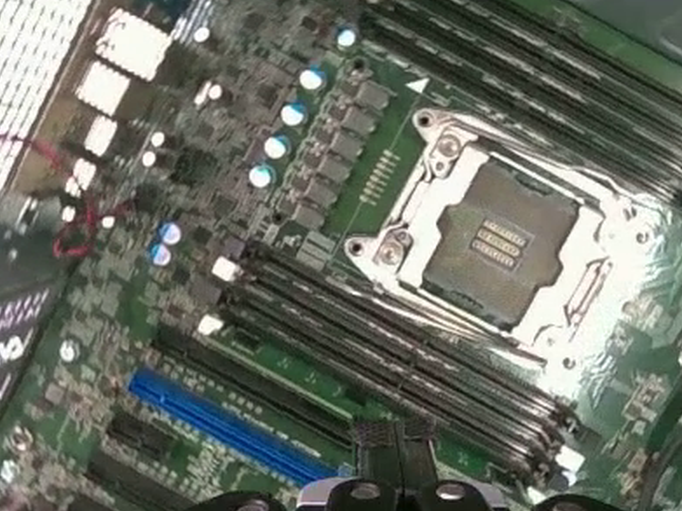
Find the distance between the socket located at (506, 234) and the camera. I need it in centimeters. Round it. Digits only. 26
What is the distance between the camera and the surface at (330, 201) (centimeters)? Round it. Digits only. 26
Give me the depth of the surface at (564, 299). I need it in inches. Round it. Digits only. 10
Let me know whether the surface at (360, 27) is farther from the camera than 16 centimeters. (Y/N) Y
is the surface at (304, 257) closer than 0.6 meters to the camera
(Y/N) Y
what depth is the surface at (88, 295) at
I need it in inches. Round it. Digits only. 11
